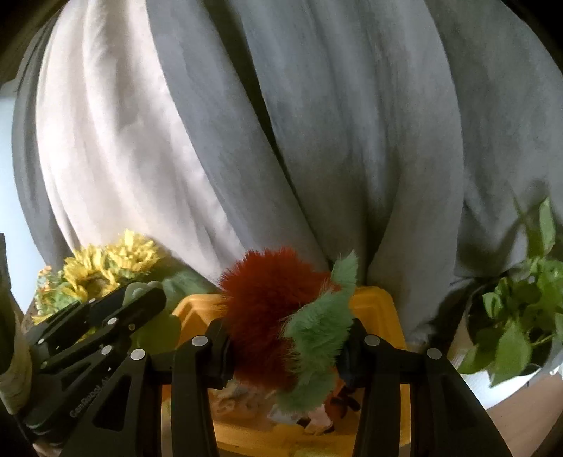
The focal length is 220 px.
the surface at (397, 151) camera depth ... 15.1 centimeters
the surface at (135, 250) → the surface at (397, 151) length ... 34.5 centimeters
the surface at (368, 179) depth from viewpoint ... 23.0 centimeters
camera-to-surface at (135, 250) distance ... 26.6 centimeters
